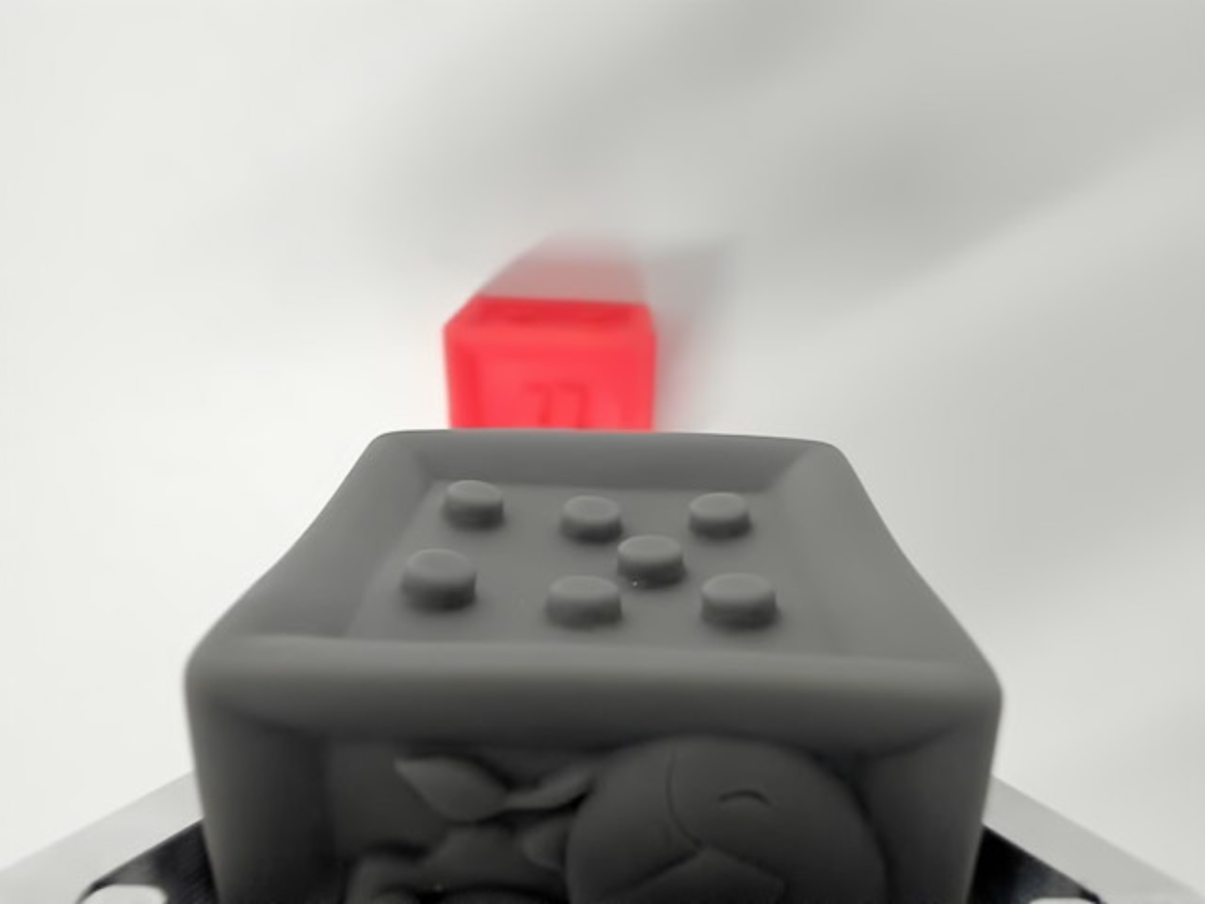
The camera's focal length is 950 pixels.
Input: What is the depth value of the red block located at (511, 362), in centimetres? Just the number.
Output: 24.5
